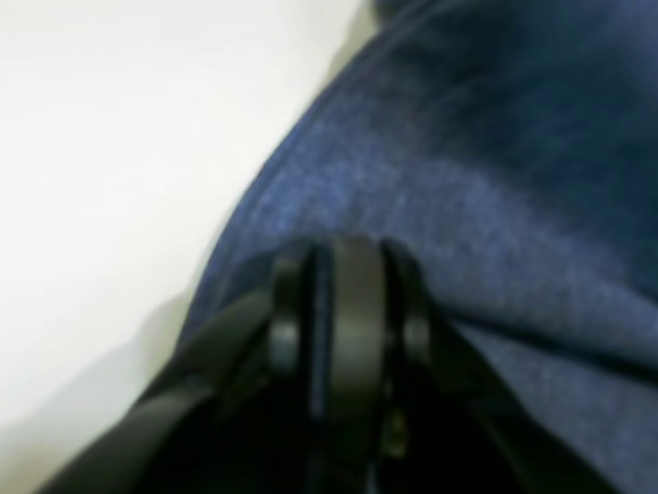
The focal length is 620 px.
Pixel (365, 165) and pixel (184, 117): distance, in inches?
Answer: 1.9 inches
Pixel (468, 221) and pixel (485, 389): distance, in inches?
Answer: 2.4 inches
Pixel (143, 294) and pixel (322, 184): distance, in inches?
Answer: 2.0 inches
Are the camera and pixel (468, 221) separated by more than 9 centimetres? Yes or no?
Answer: yes
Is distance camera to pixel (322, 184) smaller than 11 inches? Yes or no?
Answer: yes
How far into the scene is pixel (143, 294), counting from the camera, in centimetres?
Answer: 14.8 centimetres
